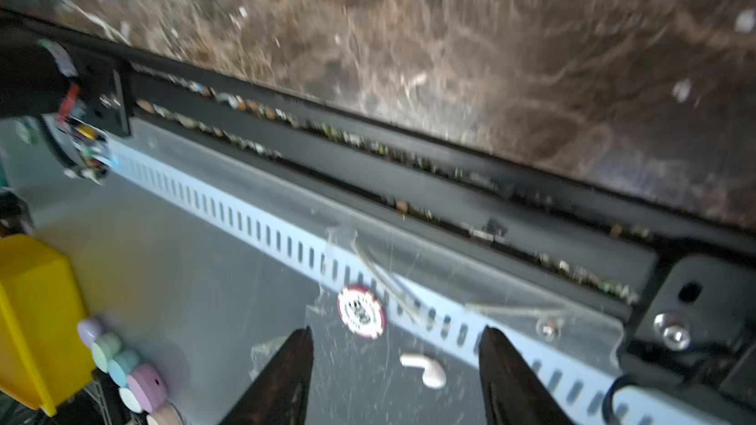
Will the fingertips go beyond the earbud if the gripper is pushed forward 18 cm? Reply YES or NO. YES
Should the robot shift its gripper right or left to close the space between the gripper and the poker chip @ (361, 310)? Left
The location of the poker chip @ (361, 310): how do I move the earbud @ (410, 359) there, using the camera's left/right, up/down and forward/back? Left 4 cm, up 3 cm, forward 0 cm
